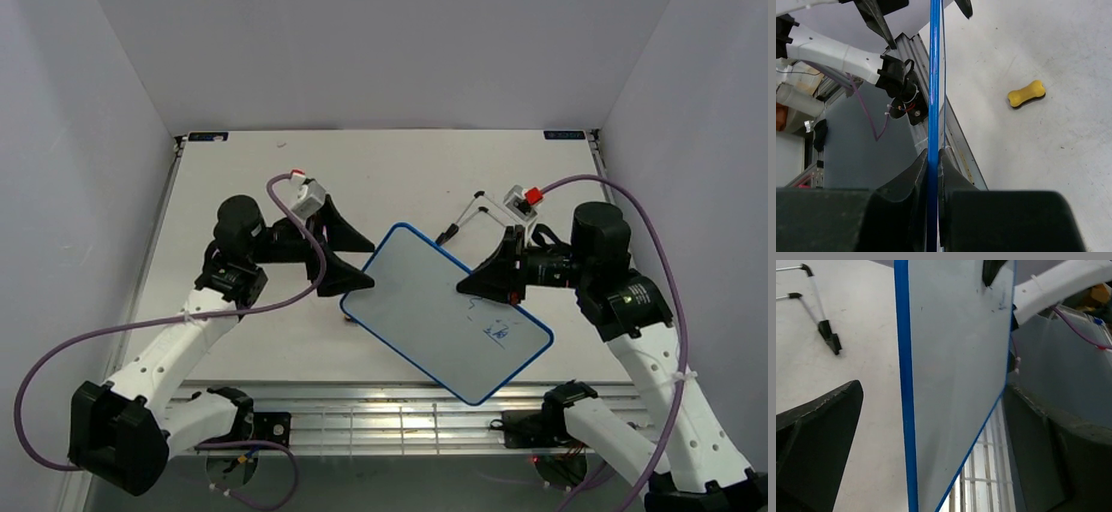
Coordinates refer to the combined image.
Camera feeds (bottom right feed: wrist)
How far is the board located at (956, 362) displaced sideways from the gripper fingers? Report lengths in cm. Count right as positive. +1.7
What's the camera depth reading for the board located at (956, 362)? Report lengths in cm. 21.2
